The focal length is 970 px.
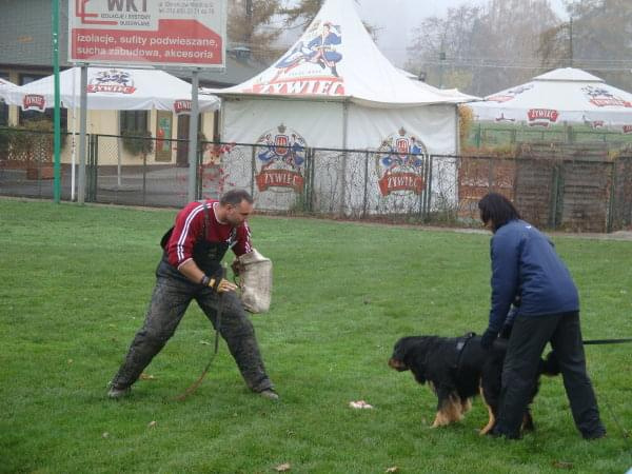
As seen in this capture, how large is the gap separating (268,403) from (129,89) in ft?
57.1

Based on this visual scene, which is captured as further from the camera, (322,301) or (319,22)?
(319,22)

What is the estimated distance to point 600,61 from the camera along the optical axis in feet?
188

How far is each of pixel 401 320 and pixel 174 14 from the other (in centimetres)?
1206

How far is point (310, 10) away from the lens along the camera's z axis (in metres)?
47.0

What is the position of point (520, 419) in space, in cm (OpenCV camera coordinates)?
(130, 116, 616)

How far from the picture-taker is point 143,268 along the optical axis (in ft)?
43.6

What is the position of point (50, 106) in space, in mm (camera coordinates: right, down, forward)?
(-6439, -3149, 23547)

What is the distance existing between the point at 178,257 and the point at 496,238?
2238 mm

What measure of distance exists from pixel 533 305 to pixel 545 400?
1.60 metres

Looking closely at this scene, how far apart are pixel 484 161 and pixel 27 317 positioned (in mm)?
11759

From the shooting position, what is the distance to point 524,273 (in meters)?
5.95

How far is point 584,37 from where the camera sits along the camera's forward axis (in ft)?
207

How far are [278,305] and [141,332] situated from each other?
13.0 feet

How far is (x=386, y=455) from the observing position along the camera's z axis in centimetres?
601

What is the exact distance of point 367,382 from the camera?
7.82 meters

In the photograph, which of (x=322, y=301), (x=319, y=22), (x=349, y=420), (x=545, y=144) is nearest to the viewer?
(x=349, y=420)

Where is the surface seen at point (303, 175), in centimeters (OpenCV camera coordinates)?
(-26, -134, 2112)

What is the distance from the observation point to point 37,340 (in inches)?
360

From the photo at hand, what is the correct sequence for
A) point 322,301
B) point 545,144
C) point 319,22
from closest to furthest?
point 322,301
point 545,144
point 319,22

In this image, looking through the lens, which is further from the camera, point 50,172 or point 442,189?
point 50,172

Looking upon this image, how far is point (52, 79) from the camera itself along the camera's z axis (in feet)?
79.8

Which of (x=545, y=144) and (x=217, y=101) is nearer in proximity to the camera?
(x=545, y=144)
